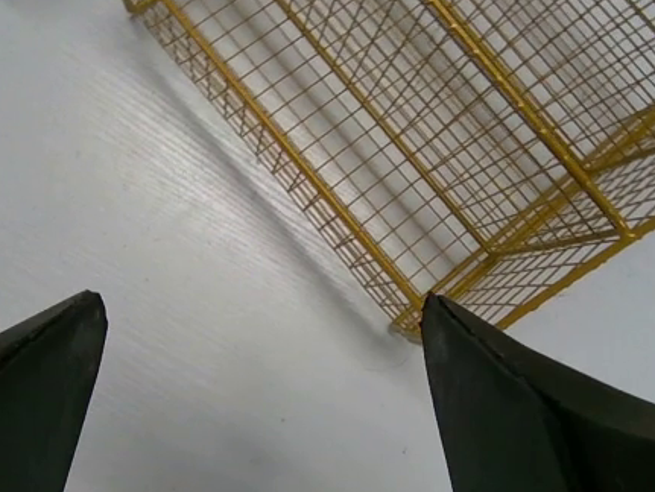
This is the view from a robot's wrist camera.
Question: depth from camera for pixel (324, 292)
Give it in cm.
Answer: 36.1 cm

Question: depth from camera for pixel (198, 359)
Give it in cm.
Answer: 34.8 cm

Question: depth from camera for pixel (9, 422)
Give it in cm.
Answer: 9.7 cm

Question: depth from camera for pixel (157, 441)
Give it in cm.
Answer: 34.1 cm

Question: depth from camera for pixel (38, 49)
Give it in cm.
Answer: 34.8 cm

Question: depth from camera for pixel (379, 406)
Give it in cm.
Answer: 36.1 cm

